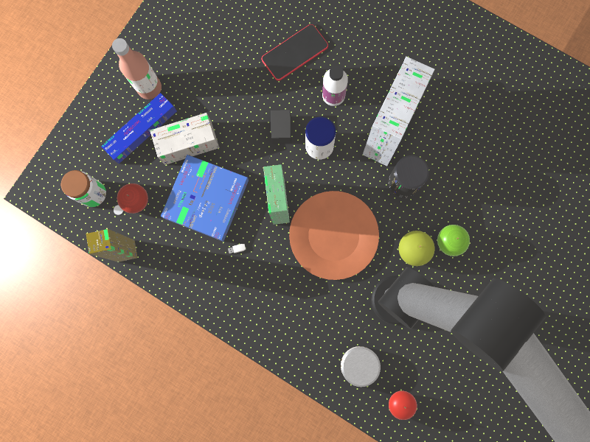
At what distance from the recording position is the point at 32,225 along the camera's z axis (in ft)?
7.293

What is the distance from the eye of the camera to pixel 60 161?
4.686ft

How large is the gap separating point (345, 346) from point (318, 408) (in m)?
0.841

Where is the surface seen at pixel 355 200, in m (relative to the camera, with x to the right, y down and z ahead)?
(0.140, -0.047, 1.384)

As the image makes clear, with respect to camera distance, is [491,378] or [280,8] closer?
[491,378]

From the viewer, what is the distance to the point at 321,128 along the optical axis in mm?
1300

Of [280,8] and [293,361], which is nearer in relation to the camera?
[293,361]

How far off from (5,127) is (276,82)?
134.5cm

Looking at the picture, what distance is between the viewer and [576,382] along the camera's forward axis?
132.5 cm

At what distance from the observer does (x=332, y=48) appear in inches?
57.32

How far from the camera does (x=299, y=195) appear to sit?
140.3 cm

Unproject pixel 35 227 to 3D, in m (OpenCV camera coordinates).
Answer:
(-0.957, 0.026, 2.221)

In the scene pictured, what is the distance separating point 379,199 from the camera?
4.584ft

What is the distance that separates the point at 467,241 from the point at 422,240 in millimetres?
100

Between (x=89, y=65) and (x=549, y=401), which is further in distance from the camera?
(x=89, y=65)

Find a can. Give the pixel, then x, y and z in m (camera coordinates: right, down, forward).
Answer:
(408,176), at (0.244, -0.096, 1.292)

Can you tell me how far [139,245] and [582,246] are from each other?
101.3cm

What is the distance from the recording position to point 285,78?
1447 mm
